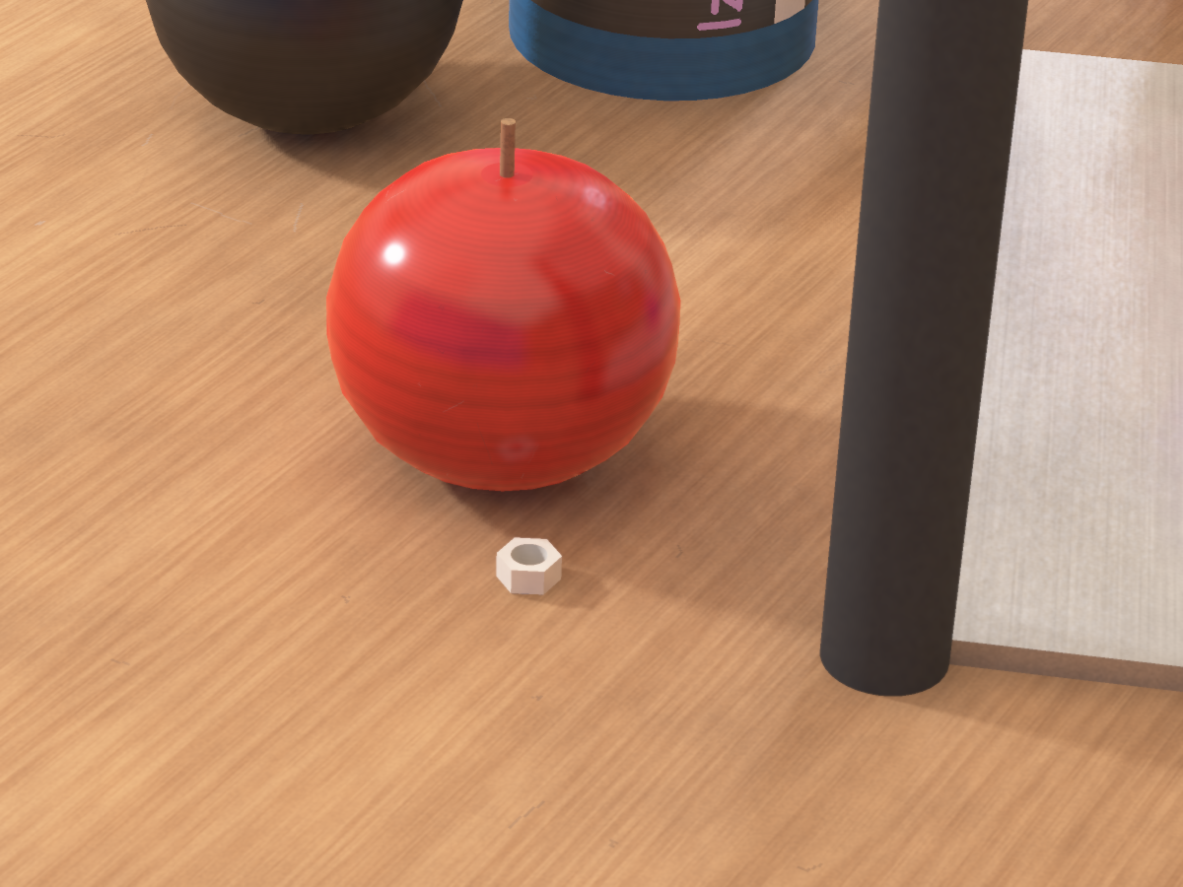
closer to viewer the surface at (1010, 238) vs the surface at (1080, 882): the surface at (1080, 882)
closer to viewer the nut near (528, 566) vs the surface at (1026, 129): the nut near (528, 566)
closer to viewer the surface at (1027, 840) vs the surface at (1095, 312): the surface at (1027, 840)
the surface at (1026, 129) distance from the nut near (528, 566): 19.5 centimeters
depth reading for the surface at (173, 499): 56.6 centimeters
the surface at (886, 421) camera distance: 49.7 centimeters
